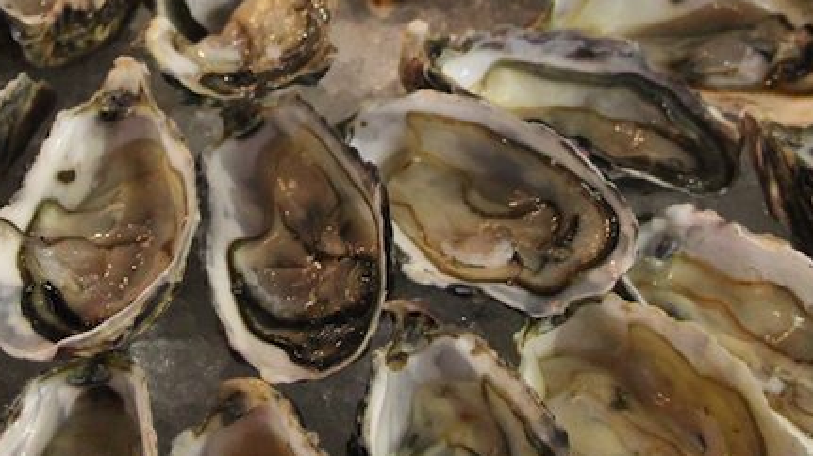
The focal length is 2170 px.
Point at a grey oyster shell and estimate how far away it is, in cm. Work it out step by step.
Pixel: (583, 98)
Endpoints: (406, 32), (738, 159)
Size in the image = √((738 - 406)² + (159 - 32)²) = 355 px
Actual size ≈ 9.2 cm
Distance from the camera = focal length · actual size / size in the image = 2170 · 9.2 / 355 = 56.2 cm
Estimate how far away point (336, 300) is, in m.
0.53
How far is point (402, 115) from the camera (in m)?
0.55
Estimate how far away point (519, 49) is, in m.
0.56
